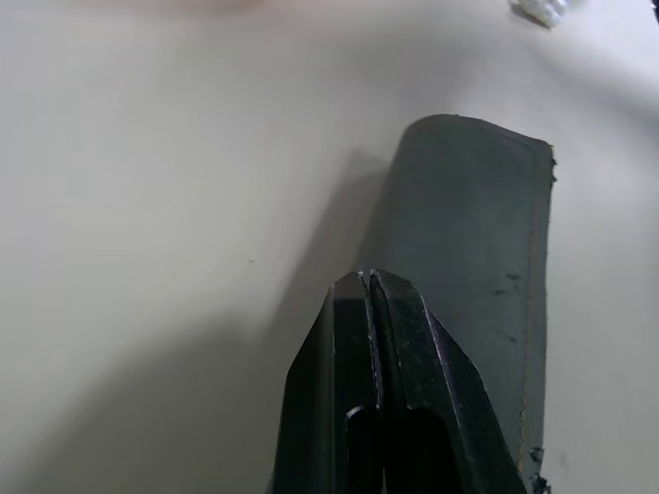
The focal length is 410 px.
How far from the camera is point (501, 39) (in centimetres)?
25.9

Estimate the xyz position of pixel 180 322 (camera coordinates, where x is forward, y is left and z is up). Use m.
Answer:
(0.109, 0.041, -0.019)

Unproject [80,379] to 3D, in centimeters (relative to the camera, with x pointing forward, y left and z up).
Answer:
(9.4, 5.9, -3.0)

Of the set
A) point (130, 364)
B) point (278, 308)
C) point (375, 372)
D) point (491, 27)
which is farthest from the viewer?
point (491, 27)

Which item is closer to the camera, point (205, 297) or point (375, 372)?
point (375, 372)

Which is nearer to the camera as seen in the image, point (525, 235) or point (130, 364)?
point (130, 364)

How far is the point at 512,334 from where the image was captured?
106 millimetres

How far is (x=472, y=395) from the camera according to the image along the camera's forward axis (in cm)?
6.1

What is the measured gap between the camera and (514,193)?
0.14 metres

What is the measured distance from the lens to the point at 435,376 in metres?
0.06

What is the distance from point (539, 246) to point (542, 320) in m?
0.03

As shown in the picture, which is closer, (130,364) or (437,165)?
(130,364)

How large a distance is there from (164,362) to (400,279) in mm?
63

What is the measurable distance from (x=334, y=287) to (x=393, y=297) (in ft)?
0.04

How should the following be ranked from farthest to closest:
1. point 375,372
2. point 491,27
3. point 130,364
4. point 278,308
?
point 491,27 > point 278,308 > point 130,364 > point 375,372

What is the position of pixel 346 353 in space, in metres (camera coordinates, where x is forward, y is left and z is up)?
(0.064, -0.002, -0.016)

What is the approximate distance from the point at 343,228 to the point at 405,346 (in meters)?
0.08

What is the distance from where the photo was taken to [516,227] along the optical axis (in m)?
0.13

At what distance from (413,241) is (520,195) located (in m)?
0.04

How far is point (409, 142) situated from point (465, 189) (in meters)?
0.03

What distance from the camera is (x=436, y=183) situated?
134 millimetres

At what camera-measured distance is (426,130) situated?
0.15 m

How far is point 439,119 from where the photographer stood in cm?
14.9
